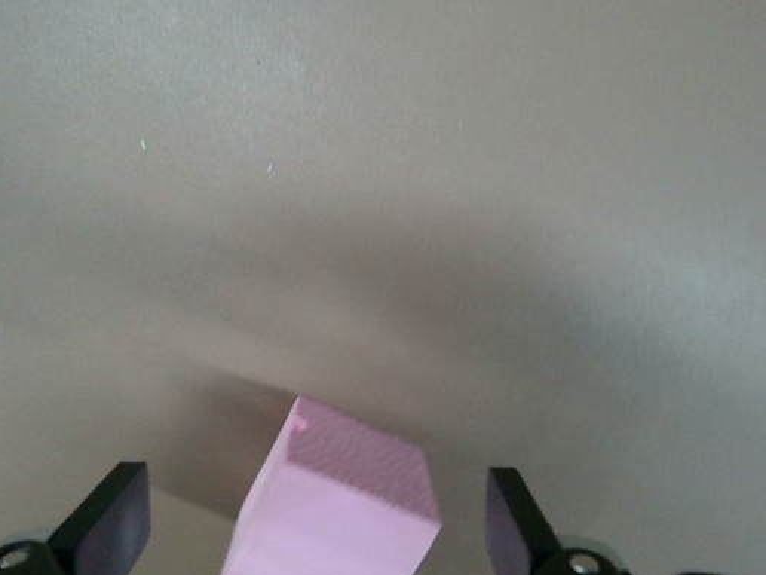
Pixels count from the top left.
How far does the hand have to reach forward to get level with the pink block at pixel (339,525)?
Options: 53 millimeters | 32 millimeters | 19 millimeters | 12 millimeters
32 millimeters
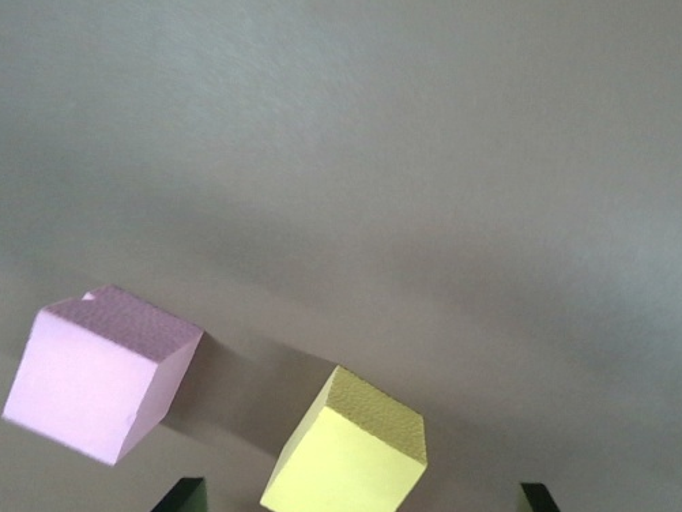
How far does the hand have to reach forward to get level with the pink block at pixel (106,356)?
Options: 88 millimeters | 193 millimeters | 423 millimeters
88 millimeters
